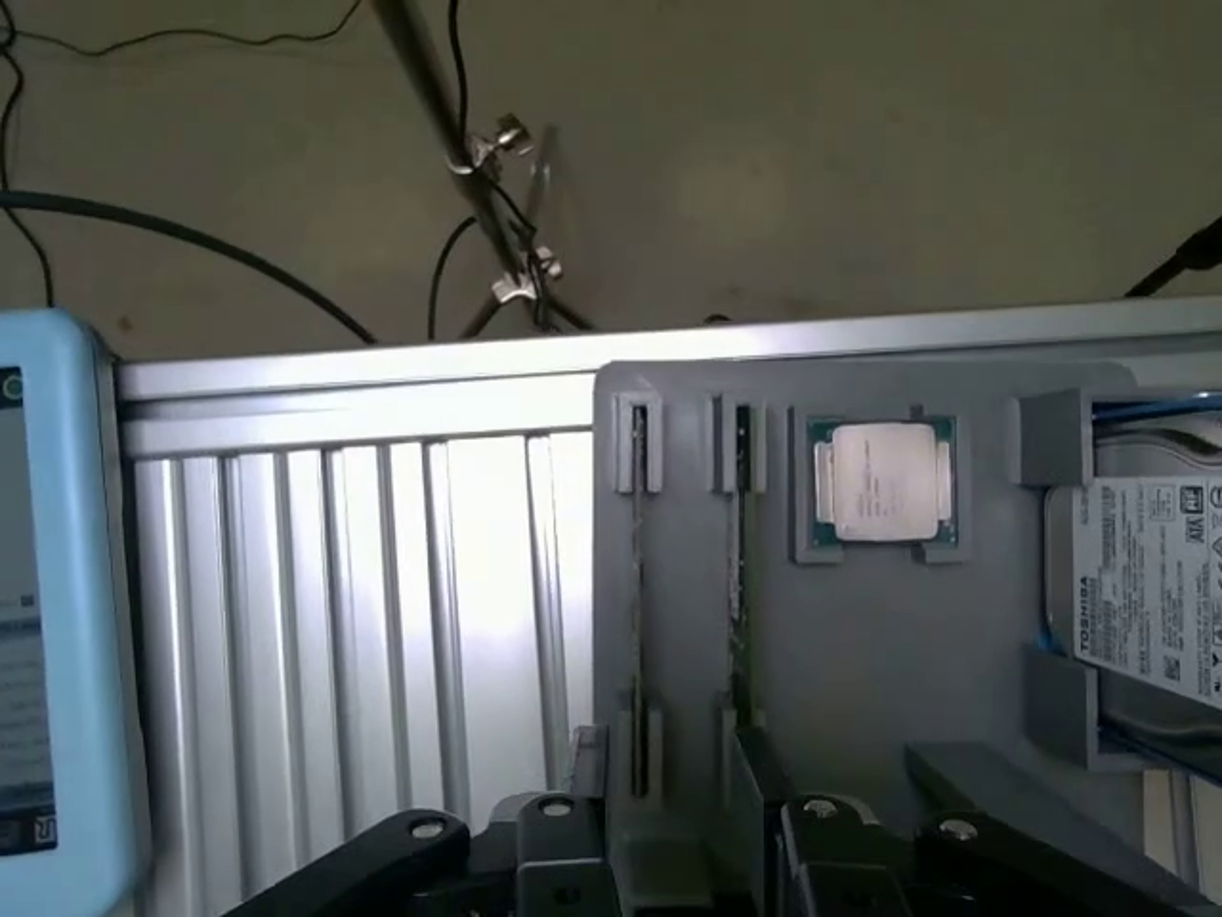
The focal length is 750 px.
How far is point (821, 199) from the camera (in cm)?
114.2
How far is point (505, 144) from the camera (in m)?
0.475
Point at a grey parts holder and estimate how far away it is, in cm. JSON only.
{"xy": [860, 650], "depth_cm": 28.1}
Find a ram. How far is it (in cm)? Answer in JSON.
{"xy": [739, 574], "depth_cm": 27.1}
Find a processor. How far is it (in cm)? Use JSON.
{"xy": [879, 478], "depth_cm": 26.9}
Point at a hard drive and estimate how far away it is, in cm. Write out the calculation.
Position in the image: (1156, 593)
Endpoints: (1132, 476), (1132, 677)
Size in the image = 677 - 476 = 201 px
Real size ≈ 6.2 cm
Distance from the camera = focal length × real size / size in the image = 750 × 6.2 / 201 = 23.1 cm
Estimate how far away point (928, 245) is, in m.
1.142
